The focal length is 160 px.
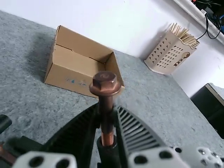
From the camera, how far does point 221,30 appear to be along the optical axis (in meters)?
0.687

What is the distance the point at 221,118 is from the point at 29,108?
3.694ft

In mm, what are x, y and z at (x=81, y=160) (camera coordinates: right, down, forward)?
(-15, 38, 79)

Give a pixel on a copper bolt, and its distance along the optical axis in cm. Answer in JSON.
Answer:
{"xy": [104, 101], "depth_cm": 11.1}

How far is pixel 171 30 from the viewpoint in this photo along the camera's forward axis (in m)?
0.564

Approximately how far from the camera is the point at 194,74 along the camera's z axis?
89.3 cm

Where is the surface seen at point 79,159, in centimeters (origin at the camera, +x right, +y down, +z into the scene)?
(-1.6, 3.8, 7.9)

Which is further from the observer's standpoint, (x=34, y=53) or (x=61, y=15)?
(x=61, y=15)

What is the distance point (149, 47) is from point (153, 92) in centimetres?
24.2

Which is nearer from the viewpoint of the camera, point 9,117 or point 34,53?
point 9,117

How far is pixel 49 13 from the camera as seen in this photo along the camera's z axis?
1.335ft

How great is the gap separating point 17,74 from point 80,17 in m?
0.260

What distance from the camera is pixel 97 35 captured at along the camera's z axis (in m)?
0.511

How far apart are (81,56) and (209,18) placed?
53.3cm

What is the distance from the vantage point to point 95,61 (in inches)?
16.56

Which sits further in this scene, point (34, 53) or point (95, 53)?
point (95, 53)

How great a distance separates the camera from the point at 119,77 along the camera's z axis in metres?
0.353

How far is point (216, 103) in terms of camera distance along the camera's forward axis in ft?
3.318
